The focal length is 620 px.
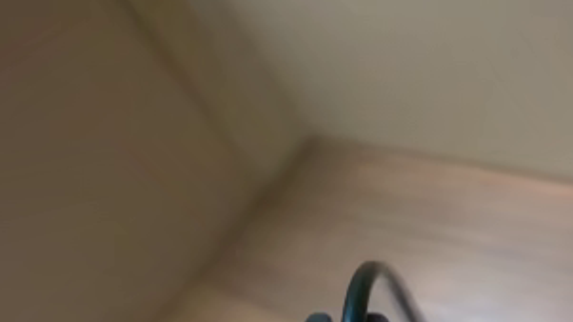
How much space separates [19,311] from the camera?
2.467ft

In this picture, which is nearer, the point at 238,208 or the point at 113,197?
the point at 113,197

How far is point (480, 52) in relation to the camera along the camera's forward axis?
0.602 metres

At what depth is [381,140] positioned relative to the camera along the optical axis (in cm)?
86.8

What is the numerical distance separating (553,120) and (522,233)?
12.8 cm

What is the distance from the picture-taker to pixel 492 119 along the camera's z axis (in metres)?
0.673

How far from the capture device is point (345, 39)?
73.2 cm

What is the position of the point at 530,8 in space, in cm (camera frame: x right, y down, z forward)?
(21.5, -13.4, 51.8)

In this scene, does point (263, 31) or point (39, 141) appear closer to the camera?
point (39, 141)

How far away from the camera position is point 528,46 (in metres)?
0.556

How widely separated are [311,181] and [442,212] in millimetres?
227

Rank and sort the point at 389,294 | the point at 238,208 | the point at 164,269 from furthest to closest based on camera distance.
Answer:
the point at 238,208 > the point at 164,269 > the point at 389,294

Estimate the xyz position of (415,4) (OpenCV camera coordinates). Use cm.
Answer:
(13.3, -15.9, 61.1)

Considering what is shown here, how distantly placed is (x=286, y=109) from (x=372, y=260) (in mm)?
303

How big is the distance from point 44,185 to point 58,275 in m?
0.111

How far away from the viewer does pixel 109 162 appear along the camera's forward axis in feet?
2.587

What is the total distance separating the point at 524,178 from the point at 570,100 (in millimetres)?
148

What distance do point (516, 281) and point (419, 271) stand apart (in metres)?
0.112

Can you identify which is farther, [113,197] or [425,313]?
[113,197]

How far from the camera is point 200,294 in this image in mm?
852

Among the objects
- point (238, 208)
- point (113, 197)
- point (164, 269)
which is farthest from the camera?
point (238, 208)

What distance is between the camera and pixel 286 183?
36.30 inches

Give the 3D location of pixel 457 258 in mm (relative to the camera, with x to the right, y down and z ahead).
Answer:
(191, 107, 677)
